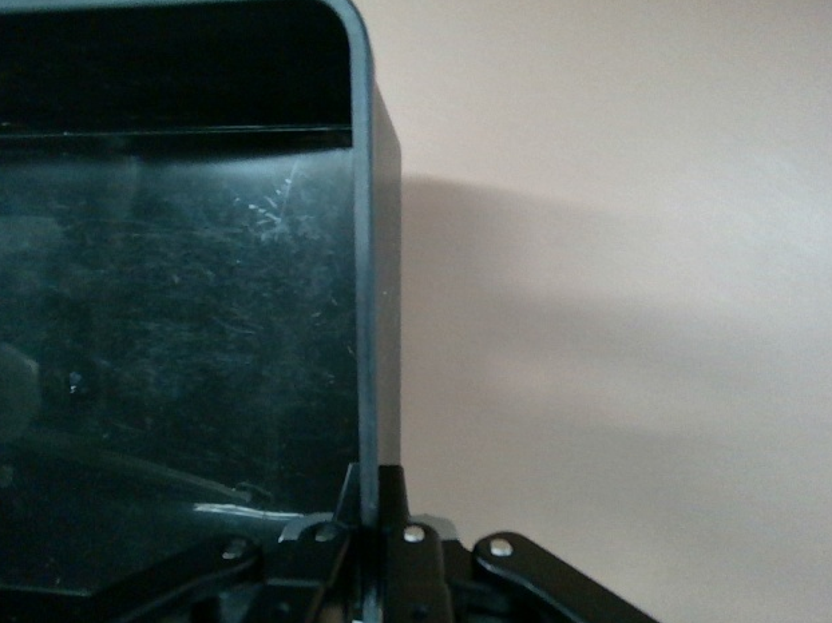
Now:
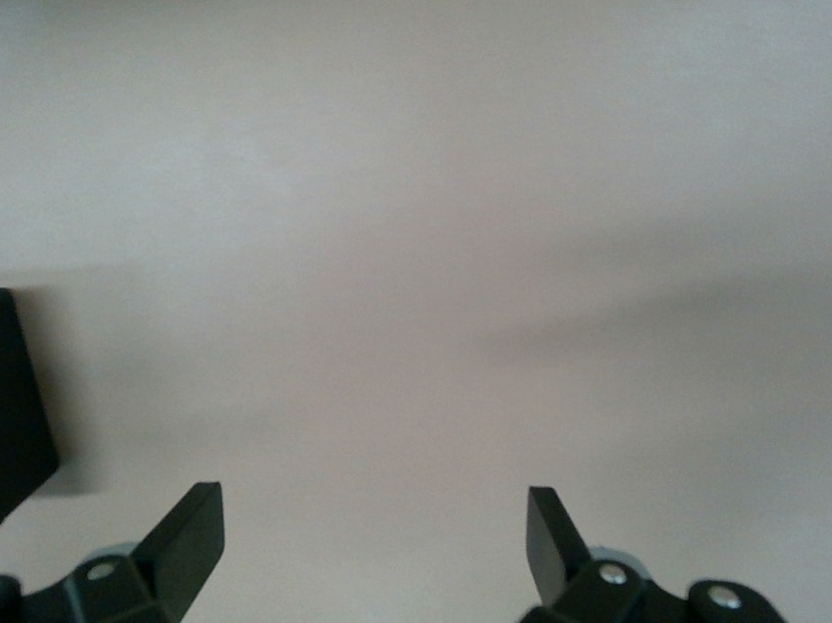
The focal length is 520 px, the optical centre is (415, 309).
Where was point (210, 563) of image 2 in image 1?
on the gripper
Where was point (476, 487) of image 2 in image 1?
out of view
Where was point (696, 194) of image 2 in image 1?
[760, 472]
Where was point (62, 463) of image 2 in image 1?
out of view
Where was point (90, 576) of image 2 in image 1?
on the gripper
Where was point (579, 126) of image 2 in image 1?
[642, 301]
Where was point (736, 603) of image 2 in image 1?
on the gripper
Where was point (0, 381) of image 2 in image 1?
out of view
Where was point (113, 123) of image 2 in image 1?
out of view
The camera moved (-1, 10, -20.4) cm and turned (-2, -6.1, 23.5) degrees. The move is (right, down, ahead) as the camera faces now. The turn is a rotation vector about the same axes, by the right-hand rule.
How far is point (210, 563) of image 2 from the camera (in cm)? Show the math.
In image 1: it moves with the camera, so can't triangulate
Depth by eye ~ 14.0 cm
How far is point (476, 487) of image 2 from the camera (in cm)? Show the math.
In image 1: out of view, so can't triangulate
Depth by eye ~ 57.3 cm
